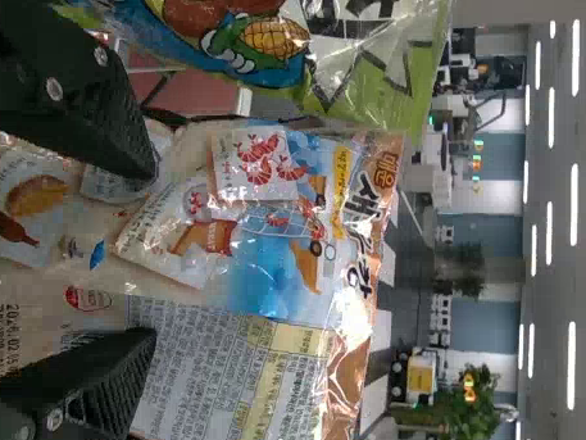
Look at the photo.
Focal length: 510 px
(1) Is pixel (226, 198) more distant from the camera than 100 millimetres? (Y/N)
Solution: Y
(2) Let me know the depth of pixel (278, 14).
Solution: Its depth is about 214 millimetres.
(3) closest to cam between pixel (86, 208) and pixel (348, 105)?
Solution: It's pixel (86, 208).
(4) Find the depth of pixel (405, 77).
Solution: It's roughly 228 millimetres from the lens.
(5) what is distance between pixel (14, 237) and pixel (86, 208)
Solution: roughly 24 millimetres
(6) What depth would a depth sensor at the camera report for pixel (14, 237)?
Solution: Roughly 167 millimetres from the viewpoint.
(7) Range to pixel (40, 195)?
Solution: About 172 millimetres from the camera.
